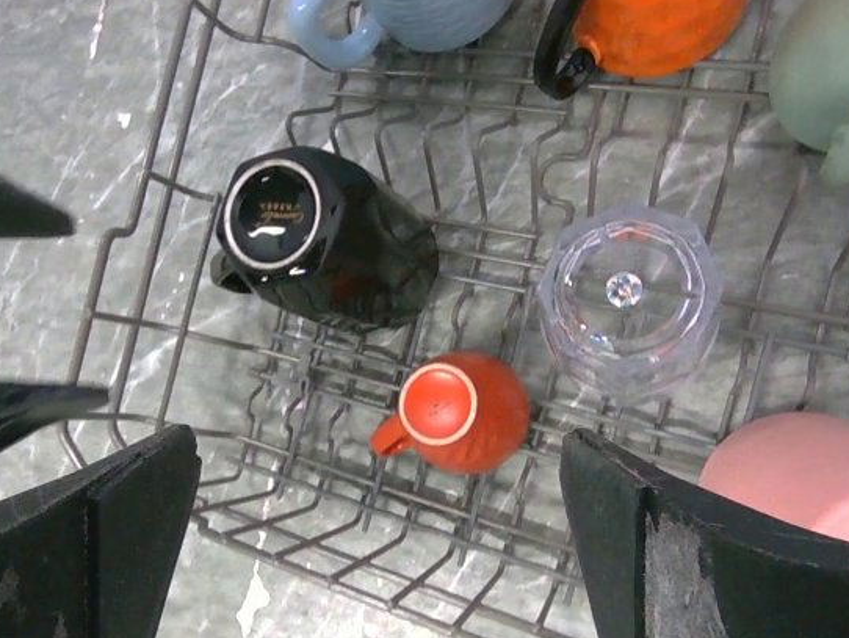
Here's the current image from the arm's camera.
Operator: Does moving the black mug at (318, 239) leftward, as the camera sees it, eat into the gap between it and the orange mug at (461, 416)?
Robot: no
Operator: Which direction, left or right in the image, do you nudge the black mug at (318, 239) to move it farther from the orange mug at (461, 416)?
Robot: left
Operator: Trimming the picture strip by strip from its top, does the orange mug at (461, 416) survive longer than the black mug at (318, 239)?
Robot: yes
